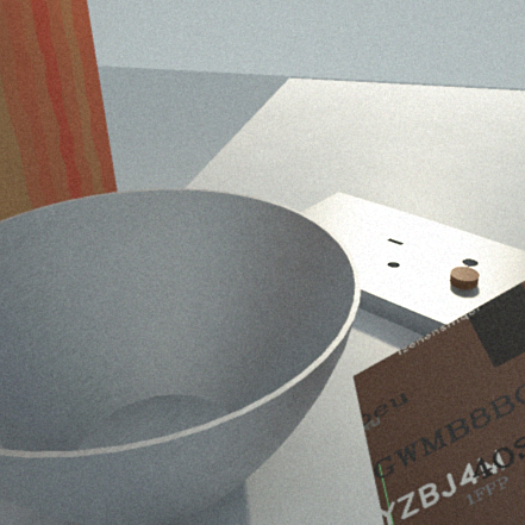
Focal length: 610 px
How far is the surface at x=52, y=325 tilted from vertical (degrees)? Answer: 29°
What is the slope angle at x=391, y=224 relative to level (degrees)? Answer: 0°
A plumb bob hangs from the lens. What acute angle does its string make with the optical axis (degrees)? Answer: 60°
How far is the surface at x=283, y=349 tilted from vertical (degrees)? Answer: 32°
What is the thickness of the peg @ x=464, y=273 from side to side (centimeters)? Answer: 2 centimeters
